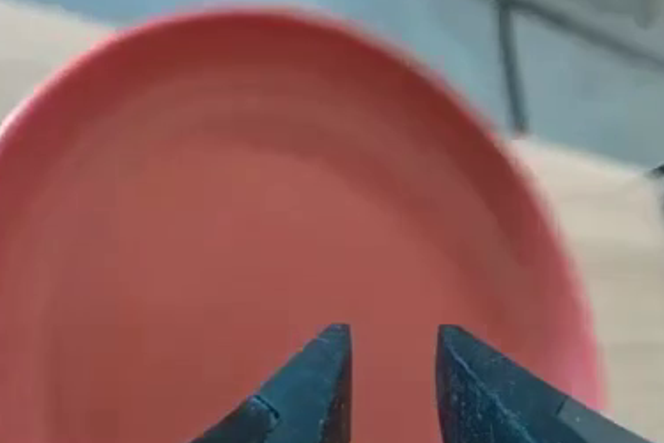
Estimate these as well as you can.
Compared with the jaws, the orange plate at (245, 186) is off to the left.
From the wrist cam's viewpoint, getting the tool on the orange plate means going up.
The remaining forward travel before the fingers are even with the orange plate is 0.09 m.
